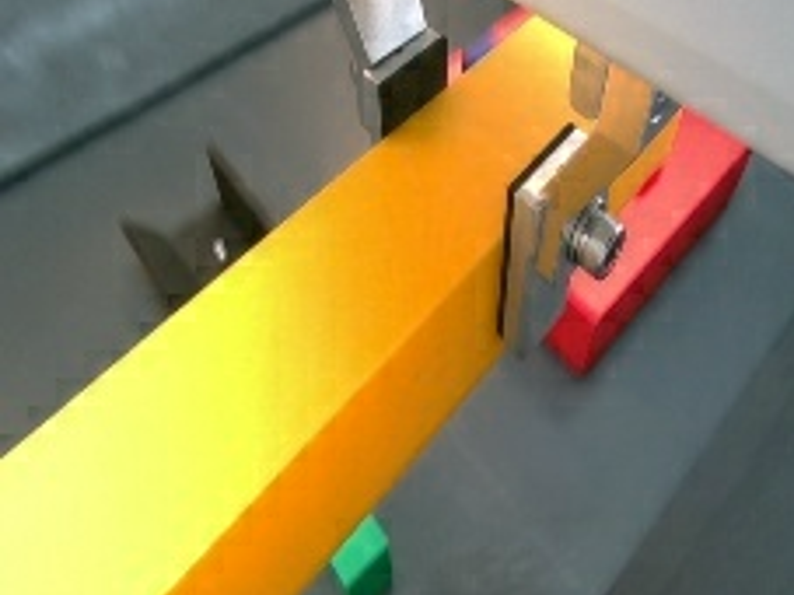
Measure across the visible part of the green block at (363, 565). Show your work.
Real size ≈ 3.1 cm
Endpoints: (337, 579), (390, 552)
Size in pixels = √((390 − 337)² + (579 − 552)²) = 59 px
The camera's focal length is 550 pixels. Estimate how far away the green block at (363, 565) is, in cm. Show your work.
Distance from the camera = focal length × real size / size in pixels = 550 × 3.1 / 59 = 28.9 cm
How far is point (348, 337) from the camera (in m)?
0.12
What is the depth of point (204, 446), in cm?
10.4
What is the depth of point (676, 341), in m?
0.42
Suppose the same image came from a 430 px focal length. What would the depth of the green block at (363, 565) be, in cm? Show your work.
Distance from the camera = focal length × real size / size in pixels = 430 × 3.1 / 59 = 22.6 cm
